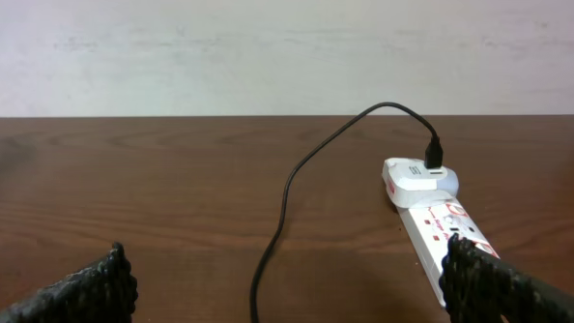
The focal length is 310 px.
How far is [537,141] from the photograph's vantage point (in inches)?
19.79

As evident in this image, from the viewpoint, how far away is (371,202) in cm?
38.0

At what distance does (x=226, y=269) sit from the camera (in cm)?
30.0

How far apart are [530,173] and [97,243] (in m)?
0.546

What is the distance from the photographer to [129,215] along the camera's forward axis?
36.9 centimetres

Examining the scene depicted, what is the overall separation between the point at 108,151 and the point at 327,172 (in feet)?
1.165

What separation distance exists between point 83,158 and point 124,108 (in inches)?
6.41

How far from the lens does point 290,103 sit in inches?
23.80

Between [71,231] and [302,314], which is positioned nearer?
[302,314]

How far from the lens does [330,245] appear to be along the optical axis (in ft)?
1.060

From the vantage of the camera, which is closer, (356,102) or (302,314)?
(302,314)

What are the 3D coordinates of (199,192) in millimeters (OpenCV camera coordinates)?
(-113, 41, 405)

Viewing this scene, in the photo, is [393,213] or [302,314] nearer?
[302,314]

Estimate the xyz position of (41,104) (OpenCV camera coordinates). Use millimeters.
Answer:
(-495, -114, 617)

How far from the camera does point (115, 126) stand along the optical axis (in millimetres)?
587

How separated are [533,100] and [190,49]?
0.640 meters

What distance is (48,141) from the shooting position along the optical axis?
54.1 centimetres
